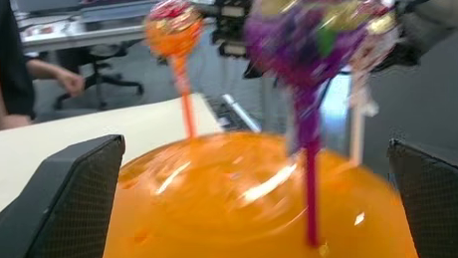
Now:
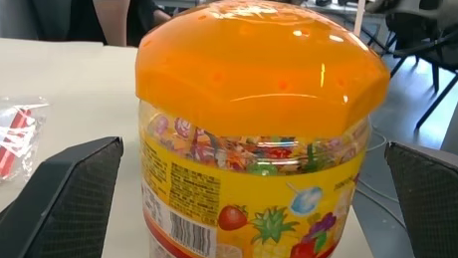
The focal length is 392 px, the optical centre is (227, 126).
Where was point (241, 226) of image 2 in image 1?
out of view
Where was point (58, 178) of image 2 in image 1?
on the gripper
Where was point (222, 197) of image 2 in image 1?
out of view
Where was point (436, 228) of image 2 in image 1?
on the gripper
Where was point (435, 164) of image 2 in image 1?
on the gripper
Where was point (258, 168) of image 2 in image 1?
out of view
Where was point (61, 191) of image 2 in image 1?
on the gripper
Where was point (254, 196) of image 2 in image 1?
out of view
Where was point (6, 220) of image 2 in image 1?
on the gripper
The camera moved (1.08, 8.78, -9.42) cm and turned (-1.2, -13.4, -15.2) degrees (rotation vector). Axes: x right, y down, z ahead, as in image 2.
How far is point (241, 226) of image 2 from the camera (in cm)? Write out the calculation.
In image 1: out of view, so can't triangulate
Depth ≈ 18.4 cm
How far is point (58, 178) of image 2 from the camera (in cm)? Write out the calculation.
In image 1: it moves with the camera, so can't triangulate
Depth ≈ 7.0 cm
